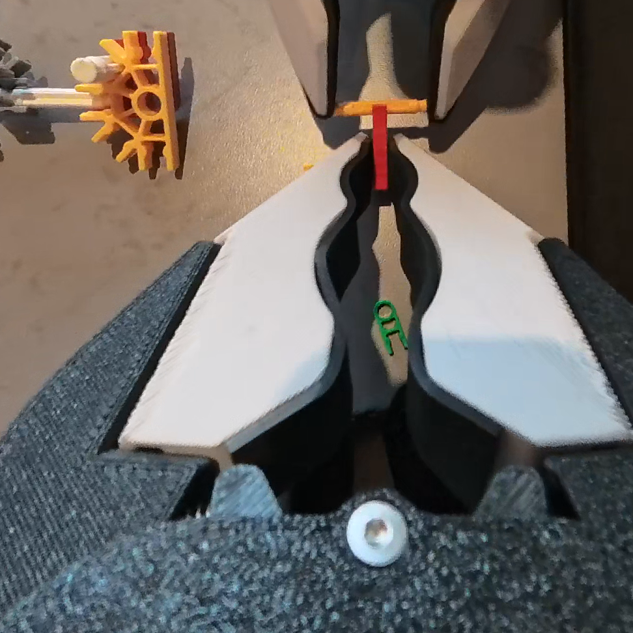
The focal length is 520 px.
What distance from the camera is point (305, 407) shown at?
0.072m

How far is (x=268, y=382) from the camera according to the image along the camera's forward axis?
7.6 centimetres

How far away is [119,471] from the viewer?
0.229ft

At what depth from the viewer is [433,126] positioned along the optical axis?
144 millimetres

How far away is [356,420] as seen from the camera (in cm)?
15.1

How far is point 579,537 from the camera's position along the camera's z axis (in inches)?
2.12

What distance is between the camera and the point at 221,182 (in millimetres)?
153

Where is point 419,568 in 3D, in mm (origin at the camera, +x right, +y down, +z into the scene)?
(10, 22, 55)

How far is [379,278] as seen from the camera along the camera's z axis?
0.491 feet

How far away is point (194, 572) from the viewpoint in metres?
0.057
